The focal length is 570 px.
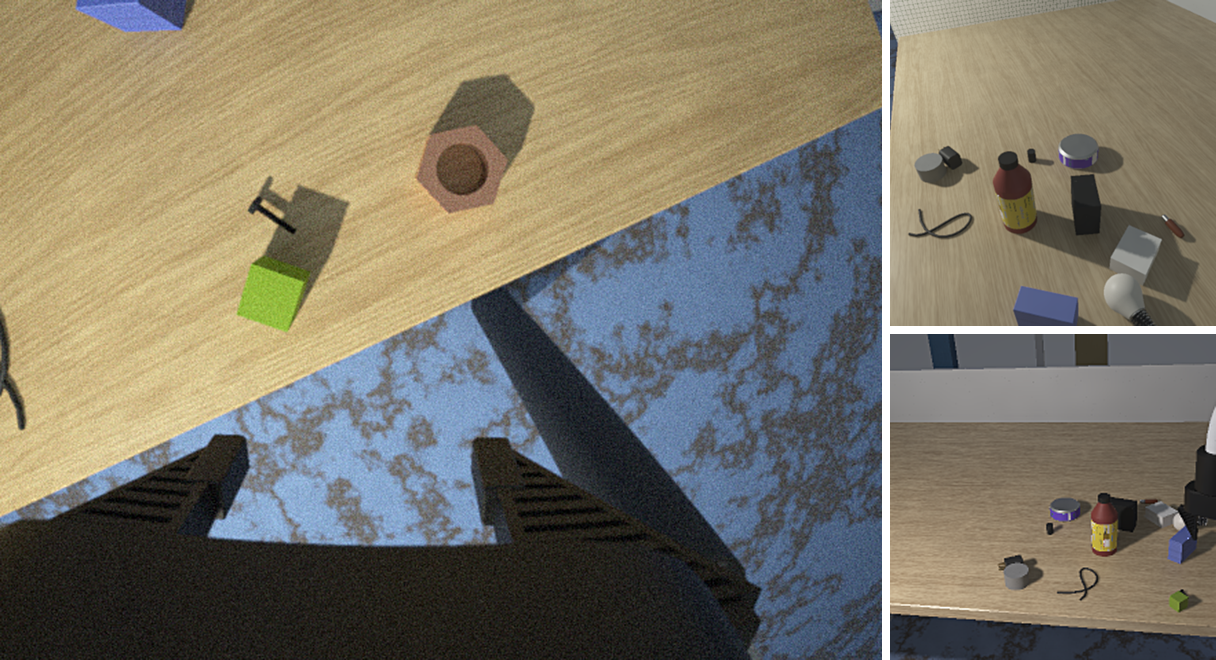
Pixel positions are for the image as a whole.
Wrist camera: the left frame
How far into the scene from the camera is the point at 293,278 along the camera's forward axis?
0.857ft

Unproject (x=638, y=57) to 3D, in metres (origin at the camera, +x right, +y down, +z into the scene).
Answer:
(0.108, -0.145, 0.270)

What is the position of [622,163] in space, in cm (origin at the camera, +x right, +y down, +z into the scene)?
(9.8, -8.8, 28.6)

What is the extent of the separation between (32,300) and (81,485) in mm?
1313

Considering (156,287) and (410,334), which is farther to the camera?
(410,334)

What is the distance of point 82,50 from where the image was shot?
0.240 m

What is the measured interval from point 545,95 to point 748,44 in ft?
0.442

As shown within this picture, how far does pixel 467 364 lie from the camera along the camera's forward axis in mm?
1274

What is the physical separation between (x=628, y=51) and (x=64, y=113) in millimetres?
309

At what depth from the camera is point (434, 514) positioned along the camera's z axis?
138.1 centimetres

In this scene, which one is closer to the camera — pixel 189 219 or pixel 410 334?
pixel 189 219

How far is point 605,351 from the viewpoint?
129.6 centimetres

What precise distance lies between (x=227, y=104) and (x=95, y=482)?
4.607 ft

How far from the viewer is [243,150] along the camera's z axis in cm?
26.7

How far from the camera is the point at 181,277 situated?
0.923 ft

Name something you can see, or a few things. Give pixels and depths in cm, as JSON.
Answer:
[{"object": "block", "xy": [273, 294], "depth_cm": 26.2}, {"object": "bolt", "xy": [268, 214], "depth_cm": 27.1}, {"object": "nut", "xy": [488, 169], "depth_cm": 26.1}]

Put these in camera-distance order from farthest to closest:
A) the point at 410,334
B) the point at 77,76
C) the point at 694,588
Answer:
the point at 410,334 → the point at 77,76 → the point at 694,588

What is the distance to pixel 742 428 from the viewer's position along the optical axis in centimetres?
140.1
